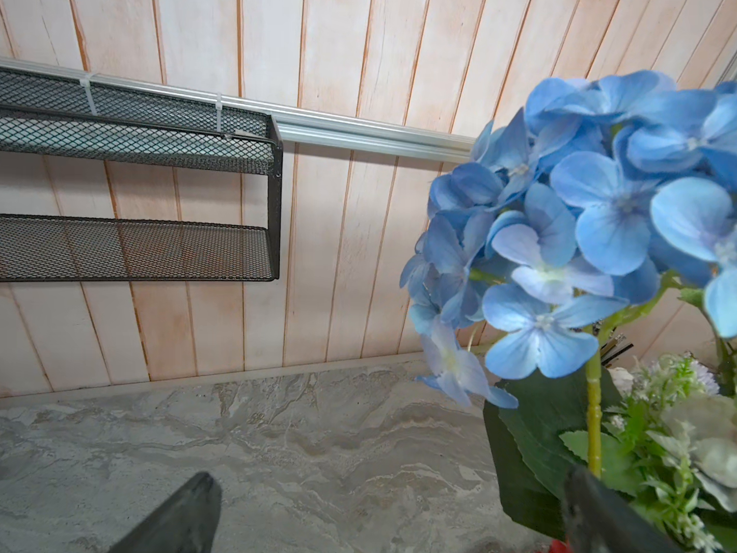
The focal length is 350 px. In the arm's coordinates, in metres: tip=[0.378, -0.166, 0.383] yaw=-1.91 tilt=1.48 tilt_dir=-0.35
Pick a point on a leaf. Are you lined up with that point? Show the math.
Leaf: at (621, 477)
Where the gripper would land if lowered straight down: below the image
Error right in the image ~ 0.149 m
Error up in the image ~ 0.059 m
Image right, in the arm's axes = (cos(yaw), sin(yaw)) = (cos(-1.91), sin(-1.91)) = (-0.333, -0.943)
Image up, in the arm's axes = (-sin(yaw), cos(yaw)) = (0.943, -0.333)
Move = error right * image right + error up * image up = 0.149 * (-0.333, -0.943) + 0.059 * (0.943, -0.333) = (0.006, -0.160) m
New position = tip + move = (0.378, -0.166) + (0.006, -0.160) = (0.384, -0.326) m
Length of the move = sqrt(0.006**2 + (-0.160)**2) = 0.160 m
Lined up (within 0.02 m)? 0.160 >= 0.02, so no
